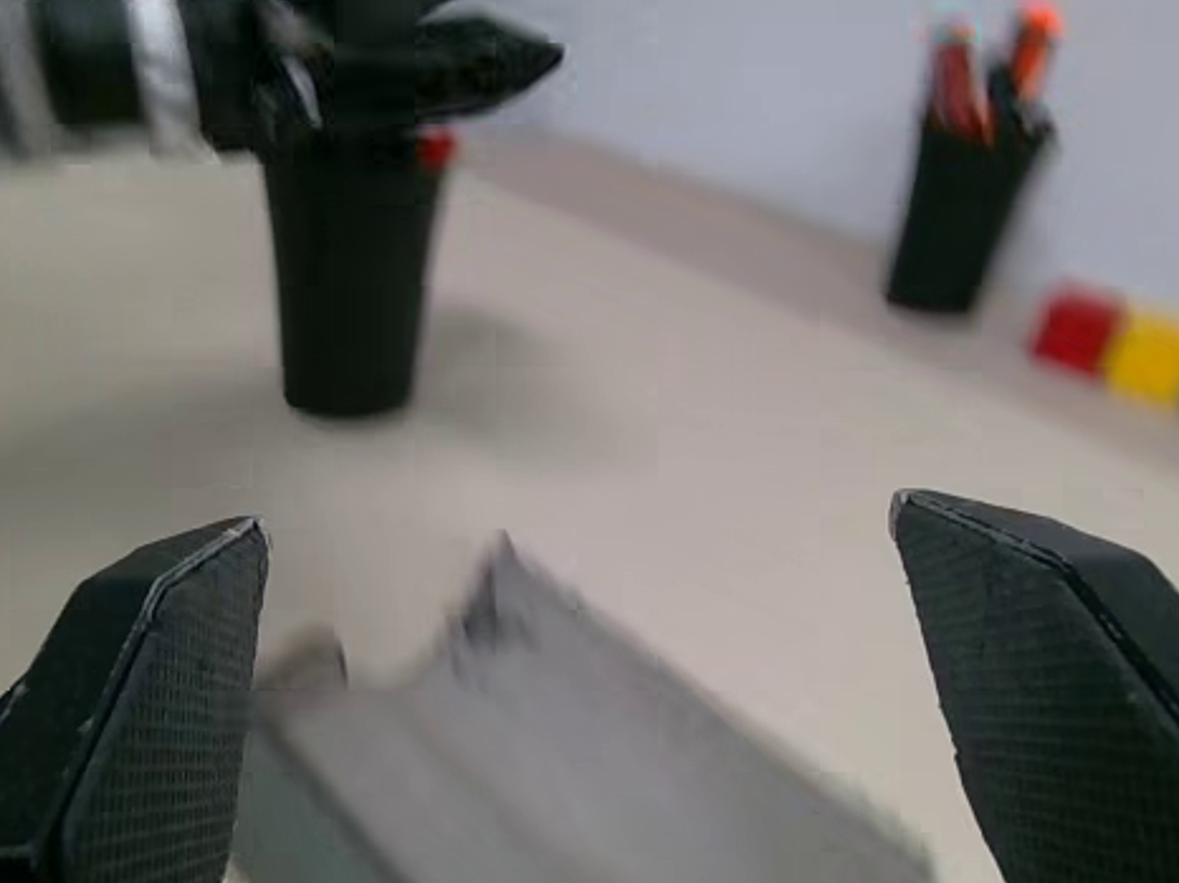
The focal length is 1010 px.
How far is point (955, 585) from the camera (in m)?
0.09
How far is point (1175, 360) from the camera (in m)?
0.55
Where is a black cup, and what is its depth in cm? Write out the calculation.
Location: (927, 271)
Endpoints: (946, 312), (984, 141)
Size in pixels = sqrt((984 - 946)**2 + (312 - 141)**2) = 175 px
Real size ~ 10.3 cm
Depth = focal length * real size / size in pixels = 1010 * 10.3 / 175 = 59.4 cm
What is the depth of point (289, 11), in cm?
29.3
